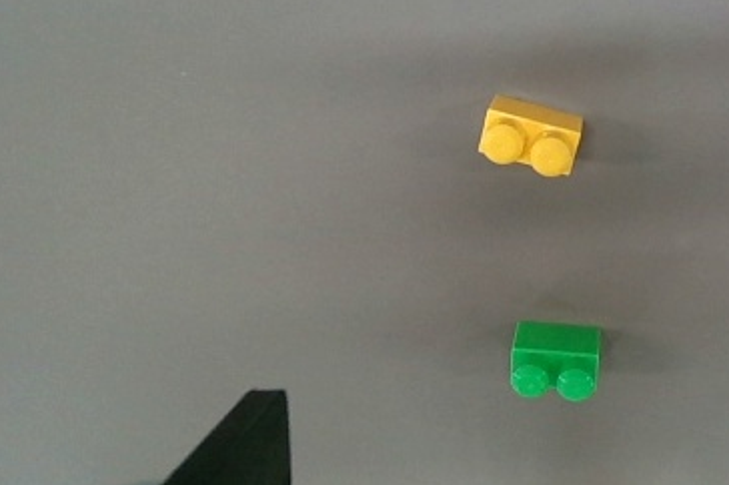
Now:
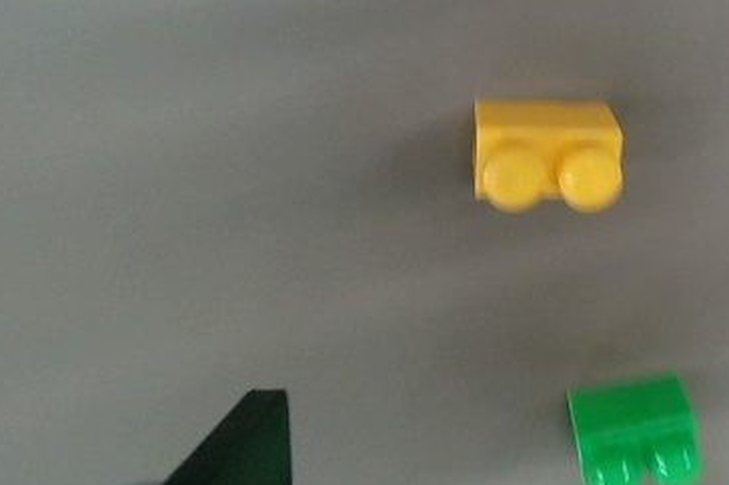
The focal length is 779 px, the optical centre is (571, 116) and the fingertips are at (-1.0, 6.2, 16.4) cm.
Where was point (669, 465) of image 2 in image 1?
[572, 379]
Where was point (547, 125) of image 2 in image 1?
[535, 118]
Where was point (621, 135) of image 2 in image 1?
[580, 135]
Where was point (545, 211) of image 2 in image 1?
[519, 173]
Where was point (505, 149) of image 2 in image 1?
[502, 125]
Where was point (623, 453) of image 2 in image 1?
[542, 364]
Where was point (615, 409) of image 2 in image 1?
[545, 335]
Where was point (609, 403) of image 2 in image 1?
[542, 330]
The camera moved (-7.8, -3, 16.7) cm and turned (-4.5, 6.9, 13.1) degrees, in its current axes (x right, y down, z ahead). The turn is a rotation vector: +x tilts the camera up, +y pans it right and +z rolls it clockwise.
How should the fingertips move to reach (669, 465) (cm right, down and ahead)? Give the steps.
Match in image 1: (572, 379)
Lens distortion: small
Without the rotation = (572, 379) rotated by (4.5, -6.9, -13.1) degrees = (531, 317)
Parallax in y = 317 - 465 = -148 px
Pixels from centre = 317 - 116 = 201 px
Depth = (focal length * move down - pixels from centre * move ahead) / parallax = (779 * (-3) - 201 * 16.7) / (-148) = (-2337 - 3356.7) / (-148) = -5693.7 / (-148) = 38.5 cm
Right of the camera: about 4.9 cm
Down from the camera: about 17.4 cm
Offset = (right, down, depth) - fingertips = (4.9, 17.4, 38.5) - (-1.0, 6.2, 16.4) = (5.9, 11.2, 22.1) cm
Would closing now pinch that exact spot? no
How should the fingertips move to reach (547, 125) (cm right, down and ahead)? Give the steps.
Match in image 1: (535, 118)
Lens distortion: small
Without the rotation = (535, 118) rotated by (4.5, -6.9, -13.1) degrees = (435, 76)
Parallax in x = 435 - 547 = -112 px
Pixels from centre = 435 - 571 = -136 px
Depth = (focal length * move right - pixels from centre * move ahead) / parallax = (779 * (-7.8) - (-136) * 16.7) / (-112) = (-6076.2 - (-2271.2)) / (-112) = -3805 / (-112) = 34.0 cm
Right of the camera = (x - centre x) * depth / focal length = (547 - 571) * 34.0 / 779 = -1.0 cm
Down from the camera = (y - centre y) * depth / focal length = (125 - 116) * 34.0 / 779 = 0.4 cm
Offset = (right, down, depth) - fingertips = (-1.0, 0.4, 34.0) - (-1.0, 6.2, 16.4) = (0.0, -5.8, 17.6) cm
Would closing now pinch that exact spot? no
